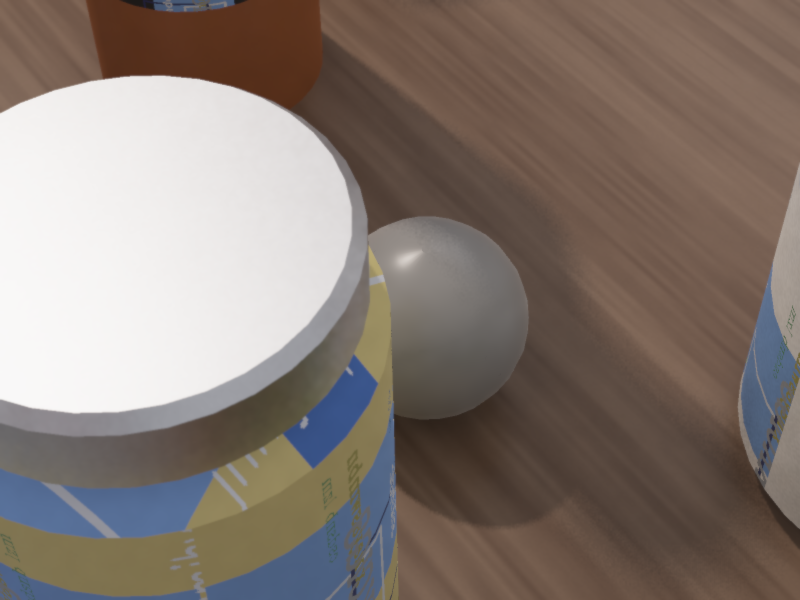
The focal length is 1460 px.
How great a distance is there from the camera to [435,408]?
0.30 m

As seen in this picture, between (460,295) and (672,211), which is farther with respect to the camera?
(672,211)

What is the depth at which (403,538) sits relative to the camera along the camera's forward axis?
0.30 metres

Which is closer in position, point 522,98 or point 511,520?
point 511,520

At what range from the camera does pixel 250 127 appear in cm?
20.1

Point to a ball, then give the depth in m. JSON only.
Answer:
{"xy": [449, 315], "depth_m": 0.287}

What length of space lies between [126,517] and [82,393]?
0.063 feet

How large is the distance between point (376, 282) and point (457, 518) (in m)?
0.11

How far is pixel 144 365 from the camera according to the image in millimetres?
174

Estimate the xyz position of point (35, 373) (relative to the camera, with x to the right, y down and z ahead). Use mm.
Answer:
(-43, 9, 173)

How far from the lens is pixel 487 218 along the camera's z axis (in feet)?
1.17

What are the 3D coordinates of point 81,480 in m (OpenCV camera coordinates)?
(-0.039, 0.022, 0.177)

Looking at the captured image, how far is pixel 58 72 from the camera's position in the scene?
39.4cm

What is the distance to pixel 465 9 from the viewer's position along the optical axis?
410 millimetres

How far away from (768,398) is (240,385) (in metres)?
0.14

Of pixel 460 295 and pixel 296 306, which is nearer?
pixel 296 306

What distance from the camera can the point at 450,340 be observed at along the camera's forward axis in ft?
0.94

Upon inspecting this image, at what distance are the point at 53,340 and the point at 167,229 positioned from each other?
22 mm
